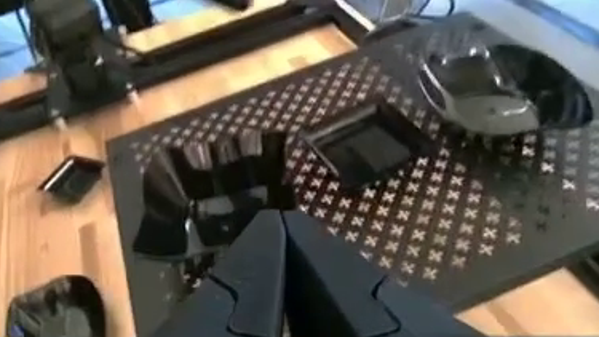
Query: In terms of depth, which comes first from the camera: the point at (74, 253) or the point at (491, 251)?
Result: Looks like the point at (491, 251).
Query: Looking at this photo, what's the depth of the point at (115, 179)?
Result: Somewhere near 0.359 m.
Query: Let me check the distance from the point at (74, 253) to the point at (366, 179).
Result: It comes to 0.342 m.
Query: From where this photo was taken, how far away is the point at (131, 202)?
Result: It's about 0.341 m away.
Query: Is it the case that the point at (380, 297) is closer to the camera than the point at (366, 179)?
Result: yes
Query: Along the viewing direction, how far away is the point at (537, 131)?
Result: I'd estimate 0.335 m.
